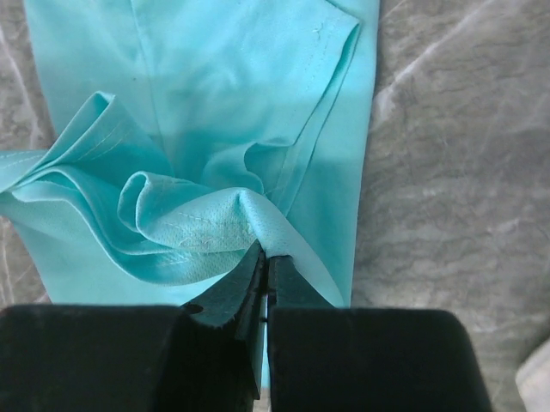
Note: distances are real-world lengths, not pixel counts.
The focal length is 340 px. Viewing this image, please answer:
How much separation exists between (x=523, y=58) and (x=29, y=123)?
1.115 ft

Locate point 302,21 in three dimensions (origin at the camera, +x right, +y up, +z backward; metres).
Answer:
(0.011, 0.097, -0.178)

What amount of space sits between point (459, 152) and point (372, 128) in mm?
51

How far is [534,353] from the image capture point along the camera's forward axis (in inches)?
8.00

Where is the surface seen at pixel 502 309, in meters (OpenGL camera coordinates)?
(0.142, -0.068, -0.215)

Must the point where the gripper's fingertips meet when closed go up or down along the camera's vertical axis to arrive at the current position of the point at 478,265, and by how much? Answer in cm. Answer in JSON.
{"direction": "down", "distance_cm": 2.0}

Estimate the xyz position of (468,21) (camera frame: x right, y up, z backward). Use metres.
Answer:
(0.097, 0.095, -0.173)

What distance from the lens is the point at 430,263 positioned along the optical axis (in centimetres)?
21.8

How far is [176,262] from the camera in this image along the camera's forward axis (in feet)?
0.538

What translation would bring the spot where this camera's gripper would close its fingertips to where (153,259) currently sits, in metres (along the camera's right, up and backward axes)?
(-0.058, -0.009, -0.017)

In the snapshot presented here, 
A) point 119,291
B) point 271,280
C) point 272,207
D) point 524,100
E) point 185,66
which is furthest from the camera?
point 119,291

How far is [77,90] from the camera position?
232 millimetres

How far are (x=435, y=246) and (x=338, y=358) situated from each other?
0.674ft

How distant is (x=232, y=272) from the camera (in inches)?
4.03

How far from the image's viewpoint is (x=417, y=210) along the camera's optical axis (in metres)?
0.210

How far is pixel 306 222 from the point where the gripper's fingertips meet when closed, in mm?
77

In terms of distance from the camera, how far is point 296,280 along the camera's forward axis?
0.096m

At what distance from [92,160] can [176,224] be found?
6.1cm

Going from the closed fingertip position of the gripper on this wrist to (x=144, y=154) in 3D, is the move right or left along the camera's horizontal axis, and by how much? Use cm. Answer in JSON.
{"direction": "left", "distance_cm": 7.4}

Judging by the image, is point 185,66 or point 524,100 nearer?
point 524,100

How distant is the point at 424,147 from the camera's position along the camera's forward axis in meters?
0.197

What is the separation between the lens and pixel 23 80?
0.840ft

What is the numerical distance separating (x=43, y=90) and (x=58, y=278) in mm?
133

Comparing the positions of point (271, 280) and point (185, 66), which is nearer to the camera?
point (271, 280)

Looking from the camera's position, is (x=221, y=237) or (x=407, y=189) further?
(x=407, y=189)

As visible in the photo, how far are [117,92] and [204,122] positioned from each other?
67 mm

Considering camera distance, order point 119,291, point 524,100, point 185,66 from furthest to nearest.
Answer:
point 119,291 → point 185,66 → point 524,100
